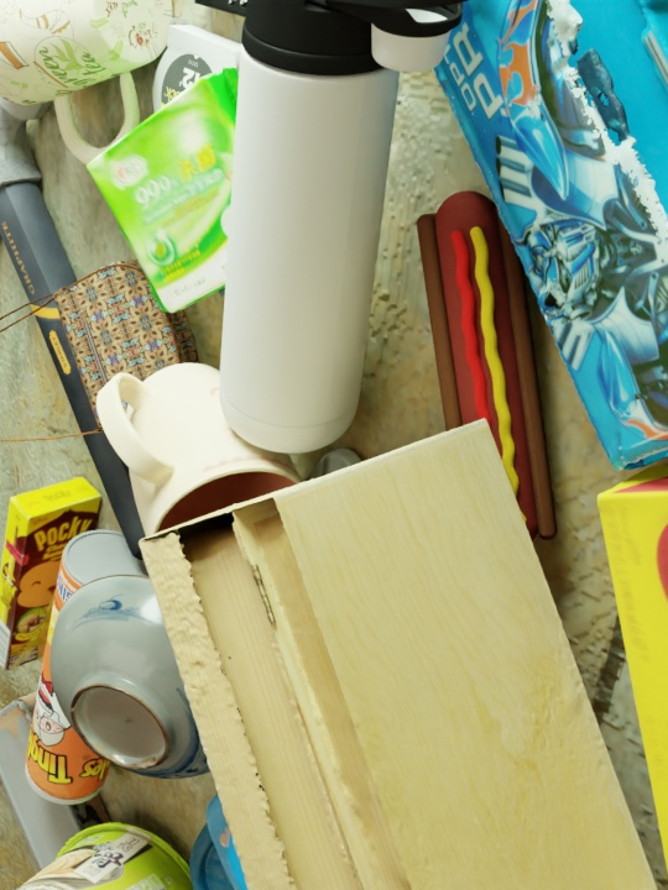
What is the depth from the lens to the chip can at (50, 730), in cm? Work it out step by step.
Edges: (107, 530), (59, 804)
True size across the view ~ 19.4 cm
Size in pixels = sqrt((107 - 59)**2 + (804 - 530)**2) = 278 px
Focal length ~ 1140 px
Distance from the camera = focal length * true size / size in pixels = 1140 * 19.4 / 278 = 79.6 cm
